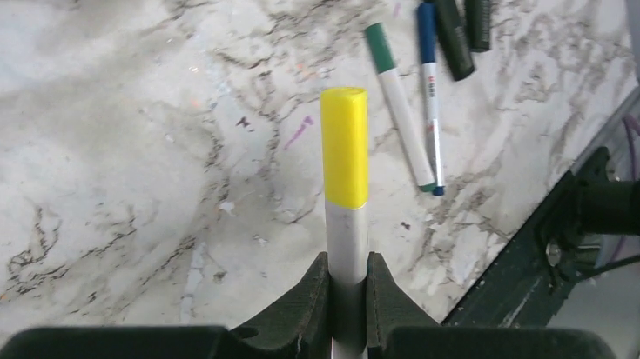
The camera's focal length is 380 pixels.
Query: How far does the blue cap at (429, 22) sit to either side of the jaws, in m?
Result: right by 0.053
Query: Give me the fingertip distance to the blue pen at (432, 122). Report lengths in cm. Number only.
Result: 17.2
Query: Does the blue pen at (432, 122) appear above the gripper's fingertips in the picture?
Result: yes
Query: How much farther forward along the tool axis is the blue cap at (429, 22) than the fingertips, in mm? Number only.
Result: 203
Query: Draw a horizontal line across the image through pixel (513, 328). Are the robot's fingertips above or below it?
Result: above
